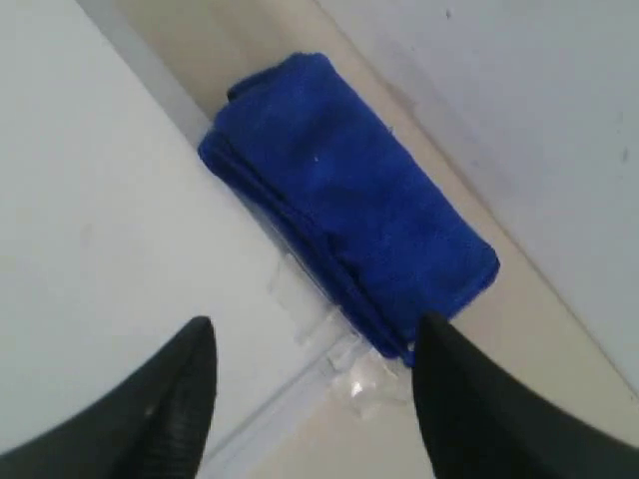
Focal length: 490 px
**What's the range from the camera to point <182, 51> (mm)? Number only.**
257

**Tell me the distance from the viewpoint to point <517, 448>. In mm, please. Number only.**
82

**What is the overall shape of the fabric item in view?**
It is roughly a rectangle with soft, rounded corners.

**I want to know how far the cloth at <344, 205> is from the camera. In mm, please. Number only.**
215

**Verify: point <632, 106> has smaller depth from the camera than point <421, 206>.**
Yes

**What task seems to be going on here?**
The gripper seems to be handling or folding a cloth, though the photo doesn't show which for certain.

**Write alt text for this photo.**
A folded dark blue cloth lies on a pale surface in front of two dark gripper fingers.

